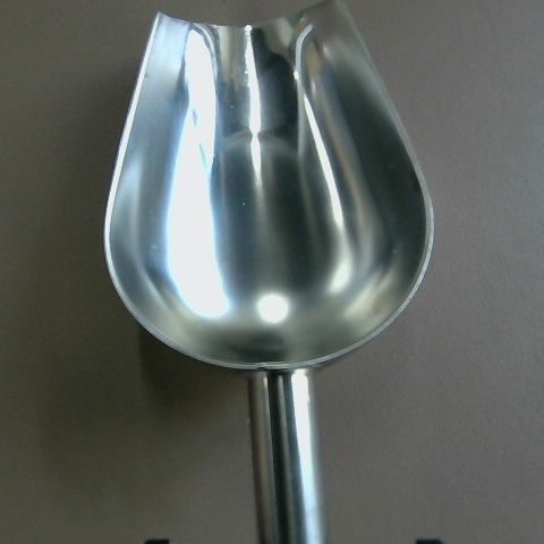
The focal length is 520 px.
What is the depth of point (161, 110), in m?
0.182
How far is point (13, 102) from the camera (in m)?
0.216
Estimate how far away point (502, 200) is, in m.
0.197
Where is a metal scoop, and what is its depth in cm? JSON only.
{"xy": [271, 221], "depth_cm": 18.2}
